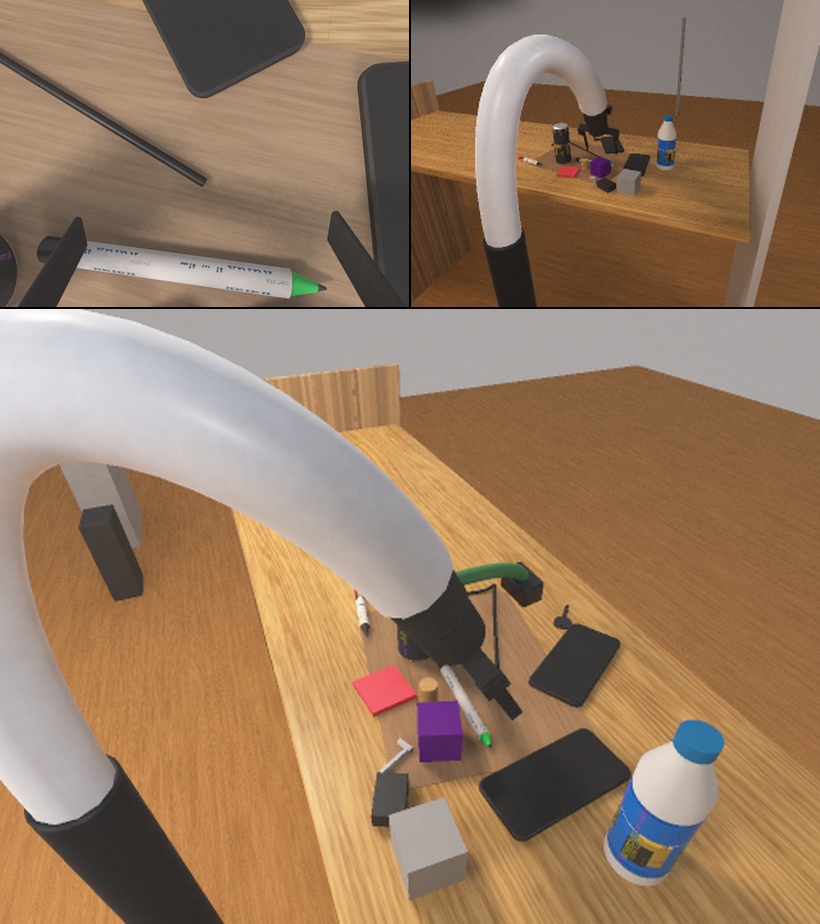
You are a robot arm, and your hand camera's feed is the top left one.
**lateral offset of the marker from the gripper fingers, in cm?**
0.9 cm to the left

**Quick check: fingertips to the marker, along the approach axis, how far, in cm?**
1.4 cm

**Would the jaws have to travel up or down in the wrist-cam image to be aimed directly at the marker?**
Down

